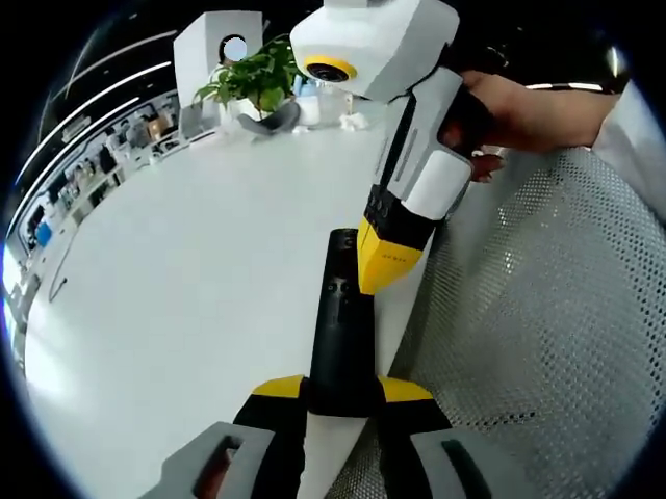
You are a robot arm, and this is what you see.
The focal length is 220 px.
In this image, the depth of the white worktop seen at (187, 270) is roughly 184 millimeters.
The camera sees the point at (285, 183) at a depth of 290 millimeters.
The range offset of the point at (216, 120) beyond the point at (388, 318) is 1854 millimeters.
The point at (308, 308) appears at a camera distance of 159 millimeters.
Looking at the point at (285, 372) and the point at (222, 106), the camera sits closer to the point at (285, 372).
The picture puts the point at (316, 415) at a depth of 109 millimeters.
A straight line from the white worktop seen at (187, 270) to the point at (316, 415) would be 183 millimeters long.
